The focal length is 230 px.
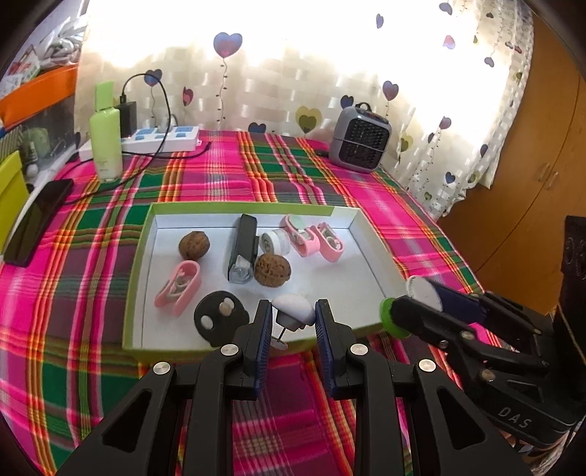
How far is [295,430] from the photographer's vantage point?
0.12 meters

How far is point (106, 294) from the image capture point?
0.488 ft

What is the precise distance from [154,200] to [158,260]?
10.0 centimetres

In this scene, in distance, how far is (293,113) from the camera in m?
0.50

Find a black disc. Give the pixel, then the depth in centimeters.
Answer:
(218, 317), 15.0 centimeters

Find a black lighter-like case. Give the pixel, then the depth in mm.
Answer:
(244,245), 195 mm

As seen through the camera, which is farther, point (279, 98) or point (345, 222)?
point (279, 98)

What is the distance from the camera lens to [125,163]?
285mm

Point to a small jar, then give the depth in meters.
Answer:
(275,240), 0.210 meters

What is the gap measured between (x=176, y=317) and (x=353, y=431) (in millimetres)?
170

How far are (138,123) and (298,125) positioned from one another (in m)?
0.41

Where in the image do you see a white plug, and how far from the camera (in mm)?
[295, 311], 112 mm

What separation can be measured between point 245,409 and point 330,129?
23.97 inches

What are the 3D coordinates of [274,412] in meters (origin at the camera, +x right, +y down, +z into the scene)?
(-0.013, 0.118, 0.132)

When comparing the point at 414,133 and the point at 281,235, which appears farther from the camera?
the point at 414,133

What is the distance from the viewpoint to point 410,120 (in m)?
0.51

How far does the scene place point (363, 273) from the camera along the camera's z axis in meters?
0.25

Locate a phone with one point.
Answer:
[37,220]

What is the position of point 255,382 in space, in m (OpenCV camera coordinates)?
(-0.013, 0.047, 0.069)

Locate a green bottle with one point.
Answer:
[106,143]

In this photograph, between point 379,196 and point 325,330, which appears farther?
point 379,196

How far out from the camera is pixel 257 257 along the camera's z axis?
0.22 meters

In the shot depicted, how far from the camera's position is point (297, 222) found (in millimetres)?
242
